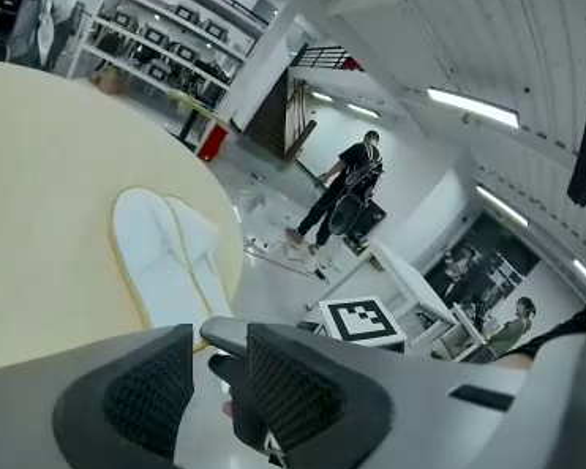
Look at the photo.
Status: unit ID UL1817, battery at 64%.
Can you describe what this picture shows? A gripper with black textured fingers is beside a round, pale yellow table holding a pair of white slippers, in a bright workshop with shelves, a marker board and people in the background.
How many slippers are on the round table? Two
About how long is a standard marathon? A standard marathon is about 42.2 kilometres long.
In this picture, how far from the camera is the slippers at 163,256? 27 cm
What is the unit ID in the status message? The unit ID is UL1817.
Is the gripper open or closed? Partly open
